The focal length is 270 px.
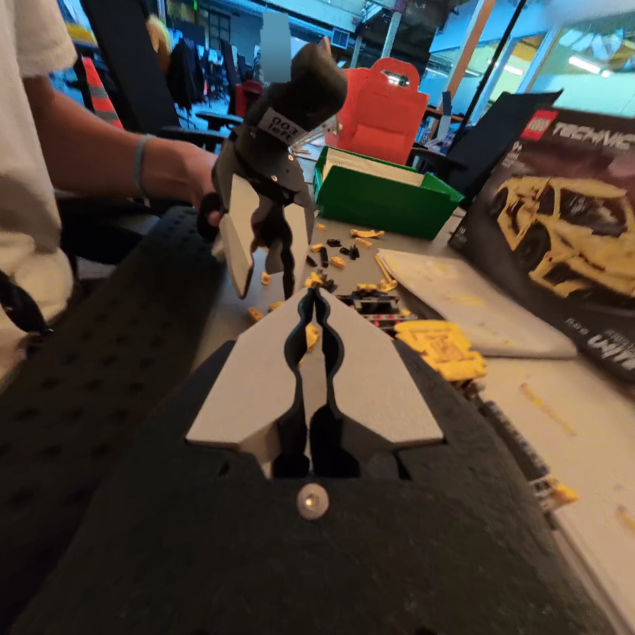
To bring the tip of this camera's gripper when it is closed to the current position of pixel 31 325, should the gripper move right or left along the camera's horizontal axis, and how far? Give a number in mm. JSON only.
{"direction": "left", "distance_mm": 231}

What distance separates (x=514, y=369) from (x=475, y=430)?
31.0 cm

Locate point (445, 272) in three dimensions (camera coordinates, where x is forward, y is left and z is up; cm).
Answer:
(48.2, -23.2, 8.1)

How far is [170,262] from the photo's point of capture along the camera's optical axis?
291mm

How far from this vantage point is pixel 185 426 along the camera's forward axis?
6.7 centimetres

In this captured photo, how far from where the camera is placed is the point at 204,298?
27.0 centimetres

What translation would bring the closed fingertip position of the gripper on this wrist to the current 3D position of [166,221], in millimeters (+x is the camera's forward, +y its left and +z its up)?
(206, 202, 114)

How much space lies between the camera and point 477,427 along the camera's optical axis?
6.7 centimetres

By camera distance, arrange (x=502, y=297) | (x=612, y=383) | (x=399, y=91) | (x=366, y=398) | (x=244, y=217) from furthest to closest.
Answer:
1. (x=399, y=91)
2. (x=502, y=297)
3. (x=612, y=383)
4. (x=244, y=217)
5. (x=366, y=398)

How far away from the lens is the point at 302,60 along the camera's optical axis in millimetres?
185

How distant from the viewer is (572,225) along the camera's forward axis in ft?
1.300

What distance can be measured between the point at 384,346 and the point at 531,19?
7490 millimetres

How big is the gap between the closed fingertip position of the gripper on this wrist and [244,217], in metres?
0.107

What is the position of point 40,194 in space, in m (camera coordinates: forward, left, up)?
(0.240, 0.250, 0.111)

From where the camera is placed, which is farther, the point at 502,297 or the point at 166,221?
the point at 502,297

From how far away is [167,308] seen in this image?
0.789 ft

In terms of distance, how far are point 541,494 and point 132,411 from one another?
260 mm

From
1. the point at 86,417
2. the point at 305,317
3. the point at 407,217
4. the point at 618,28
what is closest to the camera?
the point at 305,317

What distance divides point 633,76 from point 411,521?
5720 mm

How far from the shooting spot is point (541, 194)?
1.430 feet

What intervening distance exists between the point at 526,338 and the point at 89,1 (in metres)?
1.243

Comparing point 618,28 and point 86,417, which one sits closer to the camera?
point 86,417

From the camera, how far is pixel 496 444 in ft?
0.206

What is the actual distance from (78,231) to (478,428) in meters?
0.528

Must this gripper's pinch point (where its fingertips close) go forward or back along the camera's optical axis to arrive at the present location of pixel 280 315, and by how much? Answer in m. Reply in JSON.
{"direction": "back", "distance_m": 0.043}

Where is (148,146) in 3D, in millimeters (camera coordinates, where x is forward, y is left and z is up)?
(300, 190, 193)
